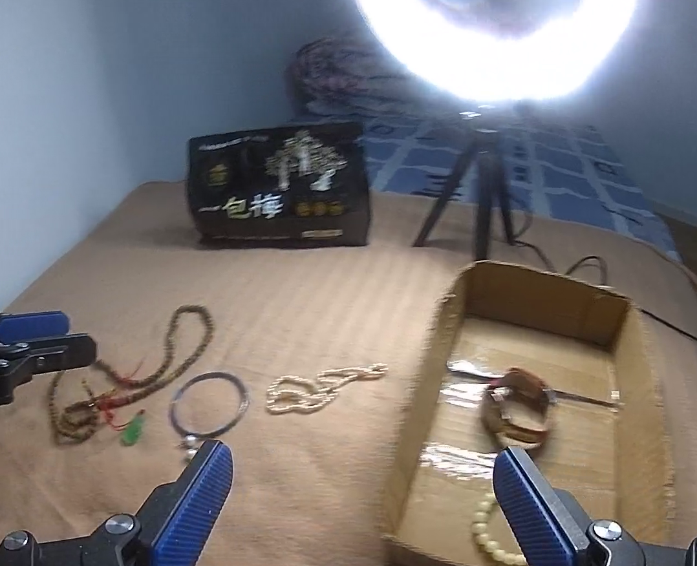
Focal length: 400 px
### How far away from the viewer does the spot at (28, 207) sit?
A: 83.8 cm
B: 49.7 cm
B

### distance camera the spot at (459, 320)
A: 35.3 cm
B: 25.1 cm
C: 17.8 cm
A

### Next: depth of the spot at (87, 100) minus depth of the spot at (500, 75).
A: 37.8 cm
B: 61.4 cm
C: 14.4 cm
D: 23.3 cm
D

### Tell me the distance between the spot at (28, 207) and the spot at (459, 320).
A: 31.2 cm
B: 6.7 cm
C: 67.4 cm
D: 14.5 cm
C

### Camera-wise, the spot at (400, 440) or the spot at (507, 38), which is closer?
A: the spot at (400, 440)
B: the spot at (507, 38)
A

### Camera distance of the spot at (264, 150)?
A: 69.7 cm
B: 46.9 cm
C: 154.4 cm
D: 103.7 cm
B

